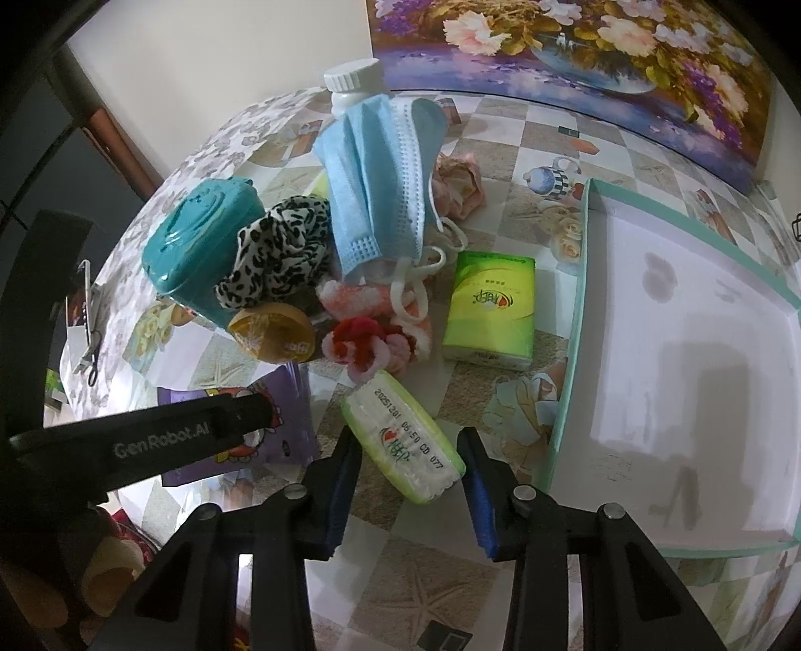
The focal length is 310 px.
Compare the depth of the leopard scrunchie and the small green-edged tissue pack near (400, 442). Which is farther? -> the leopard scrunchie
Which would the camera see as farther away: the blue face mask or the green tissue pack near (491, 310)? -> the green tissue pack
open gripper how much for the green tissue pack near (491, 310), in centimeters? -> approximately 4.5 cm
